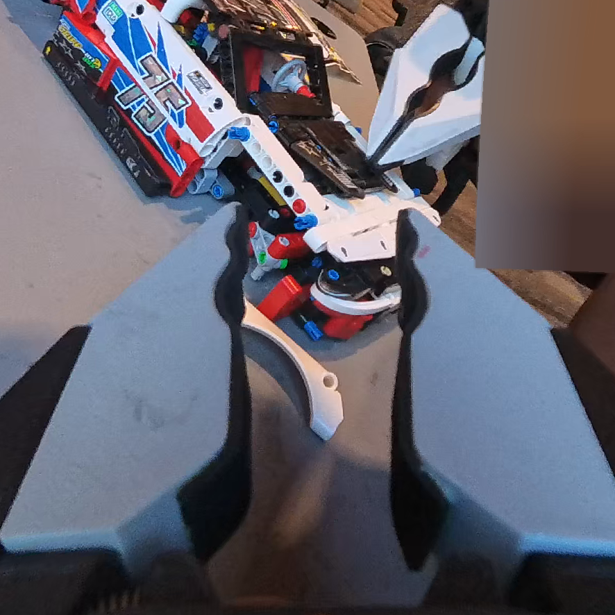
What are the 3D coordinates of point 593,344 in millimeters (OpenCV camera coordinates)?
(138, 16, 269)

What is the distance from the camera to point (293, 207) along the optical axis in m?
0.226

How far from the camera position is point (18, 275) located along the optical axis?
183 mm

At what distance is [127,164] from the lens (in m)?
0.240

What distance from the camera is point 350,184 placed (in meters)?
0.242

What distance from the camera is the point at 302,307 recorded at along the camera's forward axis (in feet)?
0.780

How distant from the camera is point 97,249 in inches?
8.22

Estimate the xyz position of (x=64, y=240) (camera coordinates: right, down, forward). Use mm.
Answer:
(-87, -26, 203)

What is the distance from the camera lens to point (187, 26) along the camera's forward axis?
0.838 feet

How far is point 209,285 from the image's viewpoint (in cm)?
10.3

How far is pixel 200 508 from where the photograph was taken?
72 millimetres

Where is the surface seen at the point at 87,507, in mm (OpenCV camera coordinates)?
(-26, 23, 69)
